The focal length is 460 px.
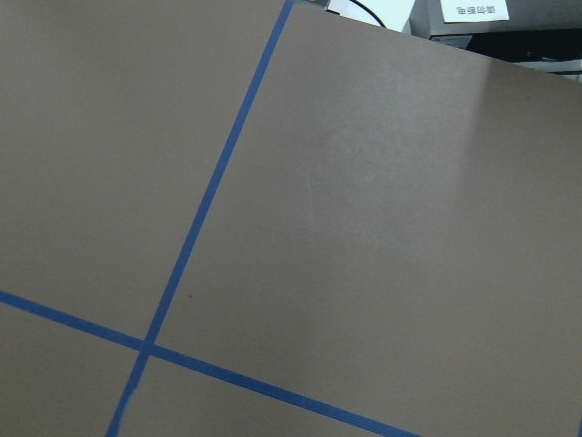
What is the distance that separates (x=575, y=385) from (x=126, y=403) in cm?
40.9

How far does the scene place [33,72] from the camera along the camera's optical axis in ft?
1.643

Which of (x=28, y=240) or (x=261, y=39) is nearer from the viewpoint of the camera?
(x=28, y=240)

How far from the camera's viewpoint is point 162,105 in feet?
1.607

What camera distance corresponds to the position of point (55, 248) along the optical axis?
0.451m

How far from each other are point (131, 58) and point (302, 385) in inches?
15.19

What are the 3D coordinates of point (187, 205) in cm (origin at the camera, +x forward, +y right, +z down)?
(46.2, -10.3, -1.3)

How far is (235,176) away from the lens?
1.540 ft

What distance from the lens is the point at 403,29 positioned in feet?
2.059

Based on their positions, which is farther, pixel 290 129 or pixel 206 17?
pixel 206 17

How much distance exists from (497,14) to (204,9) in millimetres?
349

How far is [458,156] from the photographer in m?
0.473

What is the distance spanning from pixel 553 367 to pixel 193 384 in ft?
1.084

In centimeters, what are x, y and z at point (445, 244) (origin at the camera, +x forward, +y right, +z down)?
(45.0, 15.2, 2.6)

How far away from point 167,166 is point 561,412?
43.9 cm

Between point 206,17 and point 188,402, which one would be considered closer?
point 188,402

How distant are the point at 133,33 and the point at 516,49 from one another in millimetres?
466

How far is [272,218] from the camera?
458 millimetres

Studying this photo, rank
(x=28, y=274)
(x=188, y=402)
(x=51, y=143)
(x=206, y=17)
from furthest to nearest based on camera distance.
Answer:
(x=206, y=17) > (x=51, y=143) > (x=28, y=274) > (x=188, y=402)

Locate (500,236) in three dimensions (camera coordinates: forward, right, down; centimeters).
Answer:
(45.2, 20.7, 1.8)

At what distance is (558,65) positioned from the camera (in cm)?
60.4

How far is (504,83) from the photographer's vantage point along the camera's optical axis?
493 mm

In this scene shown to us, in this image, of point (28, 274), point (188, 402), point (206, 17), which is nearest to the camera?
point (188, 402)
